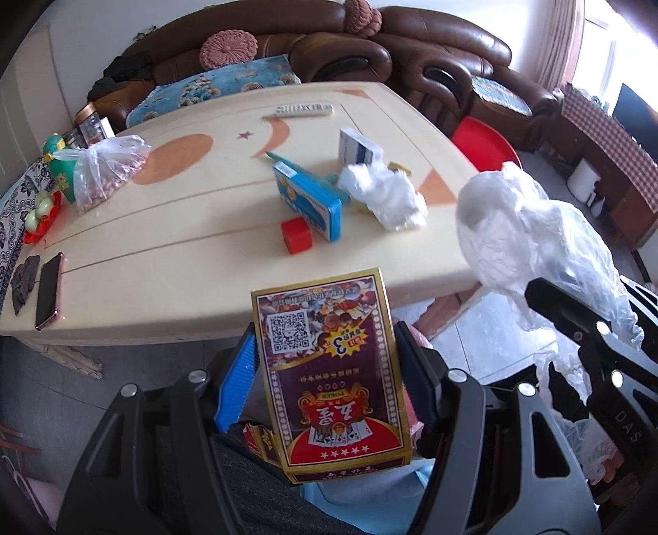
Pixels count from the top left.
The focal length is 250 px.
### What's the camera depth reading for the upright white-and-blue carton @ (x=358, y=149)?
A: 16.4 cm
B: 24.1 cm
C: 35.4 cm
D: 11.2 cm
C

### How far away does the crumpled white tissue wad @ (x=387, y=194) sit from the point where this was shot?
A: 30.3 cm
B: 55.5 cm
A

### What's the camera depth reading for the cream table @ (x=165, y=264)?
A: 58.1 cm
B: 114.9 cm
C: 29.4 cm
C

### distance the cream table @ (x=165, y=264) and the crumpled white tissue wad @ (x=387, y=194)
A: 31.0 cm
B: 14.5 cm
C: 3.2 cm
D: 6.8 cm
A

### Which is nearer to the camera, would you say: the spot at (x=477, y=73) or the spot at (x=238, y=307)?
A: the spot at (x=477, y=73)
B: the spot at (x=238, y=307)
B

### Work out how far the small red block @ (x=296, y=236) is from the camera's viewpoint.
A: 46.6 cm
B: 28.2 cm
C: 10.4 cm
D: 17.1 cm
B

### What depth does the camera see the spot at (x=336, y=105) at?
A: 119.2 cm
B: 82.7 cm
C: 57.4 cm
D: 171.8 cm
C

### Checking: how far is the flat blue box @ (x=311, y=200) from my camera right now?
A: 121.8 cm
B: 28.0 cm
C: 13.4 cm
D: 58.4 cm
B

